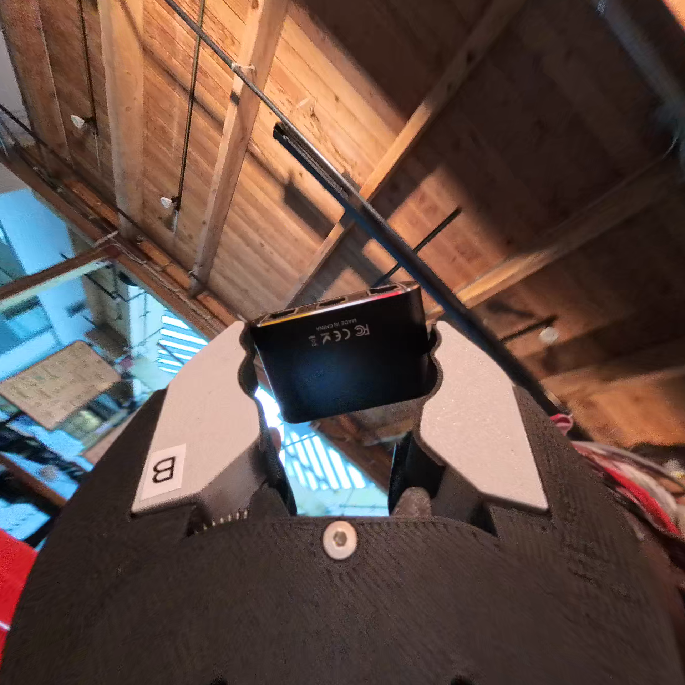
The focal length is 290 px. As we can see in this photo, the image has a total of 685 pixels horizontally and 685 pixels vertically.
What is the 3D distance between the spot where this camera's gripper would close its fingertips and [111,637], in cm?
12.0

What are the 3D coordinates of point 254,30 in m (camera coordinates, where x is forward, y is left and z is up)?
(1.929, 0.588, 2.092)

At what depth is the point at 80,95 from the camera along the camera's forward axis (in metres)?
3.30

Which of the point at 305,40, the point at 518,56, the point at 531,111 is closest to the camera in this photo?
the point at 518,56

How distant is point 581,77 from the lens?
62.78 inches

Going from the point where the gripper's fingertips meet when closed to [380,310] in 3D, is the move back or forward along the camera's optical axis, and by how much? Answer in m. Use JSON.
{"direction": "back", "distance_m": 0.025}

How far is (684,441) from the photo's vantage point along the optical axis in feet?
8.62

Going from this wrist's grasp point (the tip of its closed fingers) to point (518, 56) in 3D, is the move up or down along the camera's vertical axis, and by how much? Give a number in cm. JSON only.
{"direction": "up", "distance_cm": 163.4}

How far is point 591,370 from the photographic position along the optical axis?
2.58 metres

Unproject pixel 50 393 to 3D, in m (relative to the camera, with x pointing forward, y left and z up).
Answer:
(1.184, 1.201, -0.211)

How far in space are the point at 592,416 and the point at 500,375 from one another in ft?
12.39

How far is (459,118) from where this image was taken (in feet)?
6.37

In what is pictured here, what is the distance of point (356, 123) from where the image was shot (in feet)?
7.34

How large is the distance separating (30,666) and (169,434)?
0.129 feet

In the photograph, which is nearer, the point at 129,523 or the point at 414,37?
the point at 129,523

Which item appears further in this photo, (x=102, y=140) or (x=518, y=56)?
(x=102, y=140)

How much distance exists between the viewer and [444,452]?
0.224 feet

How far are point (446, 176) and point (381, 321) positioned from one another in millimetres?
2533

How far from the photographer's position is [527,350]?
9.115 ft

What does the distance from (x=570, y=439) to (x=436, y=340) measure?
11.566ft

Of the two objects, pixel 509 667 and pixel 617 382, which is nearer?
pixel 509 667

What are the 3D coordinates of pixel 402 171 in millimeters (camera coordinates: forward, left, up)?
(2302, -479, 1370)

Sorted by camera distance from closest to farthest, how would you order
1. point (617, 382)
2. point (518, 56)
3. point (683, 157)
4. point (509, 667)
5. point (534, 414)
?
point (509, 667), point (534, 414), point (683, 157), point (518, 56), point (617, 382)

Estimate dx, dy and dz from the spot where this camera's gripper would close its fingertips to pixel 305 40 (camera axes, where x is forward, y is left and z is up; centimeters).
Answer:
(191.0, 26.6, 215.1)

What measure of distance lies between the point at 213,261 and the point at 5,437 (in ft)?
10.71

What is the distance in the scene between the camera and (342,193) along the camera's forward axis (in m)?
2.18

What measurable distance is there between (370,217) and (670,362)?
246.7 cm
